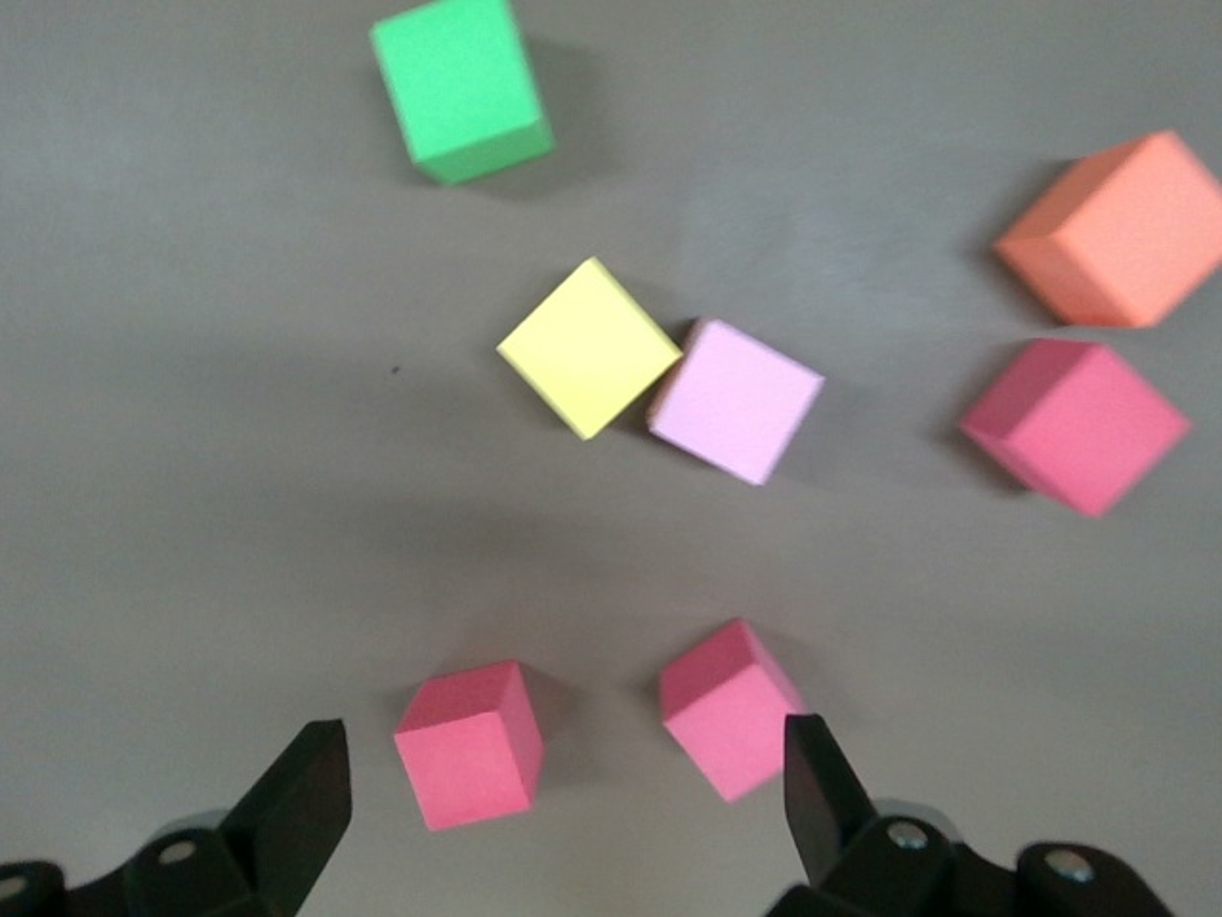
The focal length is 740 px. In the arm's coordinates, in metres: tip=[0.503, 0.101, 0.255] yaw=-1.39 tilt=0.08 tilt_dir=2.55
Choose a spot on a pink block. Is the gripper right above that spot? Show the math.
Pink block: at (468, 740)
Where the gripper would land: (618, 486)
Gap right in the image ≈ -0.078 m
Gap up in the image ≈ -0.125 m
Image right, in the arm's axes = (cos(yaw), sin(yaw)) = (cos(-1.39), sin(-1.39)) = (0.180, -0.984)
Image up, in the arm's axes = (-sin(yaw), cos(yaw)) = (0.984, 0.180)
Move = gap right × image right + gap up × image up = -0.078 × (0.180, -0.984) + (-0.125) × (0.984, 0.180) = (-0.137, 0.054) m
Target = tip + move = (0.503, 0.101) + (-0.137, 0.054) = (0.366, 0.155) m
Length of the move = √((-0.137)² + 0.054²) = 0.147 m
Lined up (within 0.02 m)? 0.147 ≥ 0.02, so no
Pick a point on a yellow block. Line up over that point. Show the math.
Yellow block: at (587, 348)
Where the gripper would land: (618, 486)
Gap right in the image ≈ -0.011 m
Gap up in the image ≈ 0.078 m
Image right, in the arm's axes = (cos(yaw), sin(yaw)) = (cos(-1.39), sin(-1.39)) = (0.180, -0.984)
Image up, in the arm's axes = (-sin(yaw), cos(yaw)) = (0.984, 0.180)
Move = gap right × image right + gap up × image up = -0.011 × (0.180, -0.984) + 0.078 × (0.984, 0.180) = (0.075, 0.025) m
Target = tip + move = (0.503, 0.101) + (0.075, 0.025) = (0.578, 0.126) m
Length of the move = √(0.075² + 0.025²) = 0.079 m
Already lined up (within 0.02 m)? 0.079 ≥ 0.02, so no
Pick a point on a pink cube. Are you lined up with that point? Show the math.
Pink cube: at (1072, 419)
Where the gripper would land: (618, 486)
Gap right in the image ≈ 0.218 m
Gap up in the image ≈ 0.043 m
Image right, in the arm's axes = (cos(yaw), sin(yaw)) = (cos(-1.39), sin(-1.39)) = (0.180, -0.984)
Image up, in the arm's axes = (-sin(yaw), cos(yaw)) = (0.984, 0.180)
Move = gap right × image right + gap up × image up = 0.218 × (0.180, -0.984) + 0.043 × (0.984, 0.180) = (0.082, -0.207) m
Target = tip + move = (0.503, 0.101) + (0.082, -0.207) = (0.585, -0.106) m
Length of the move = √(0.082² + (-0.207)²) = 0.223 m
Lined up (within 0.02 m)? 0.223 ≥ 0.02, so no
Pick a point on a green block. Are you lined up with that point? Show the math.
Green block: at (451, 56)
Where the gripper would land: (618, 486)
Gap right in the image ≈ -0.070 m
Gap up in the image ≈ 0.209 m
Image right, in the arm's axes = (cos(yaw), sin(yaw)) = (cos(-1.39), sin(-1.39)) = (0.180, -0.984)
Image up, in the arm's axes = (-sin(yaw), cos(yaw)) = (0.984, 0.180)
Move = gap right × image right + gap up × image up = -0.070 × (0.180, -0.984) + 0.209 × (0.984, 0.180) = (0.193, 0.107) m
Target = tip + move = (0.503, 0.101) + (0.193, 0.107) = (0.696, 0.208) m
Length of the move = √(0.193² + 0.107²) = 0.221 m
Lined up (within 0.02 m)? 0.221 ≥ 0.02, so no
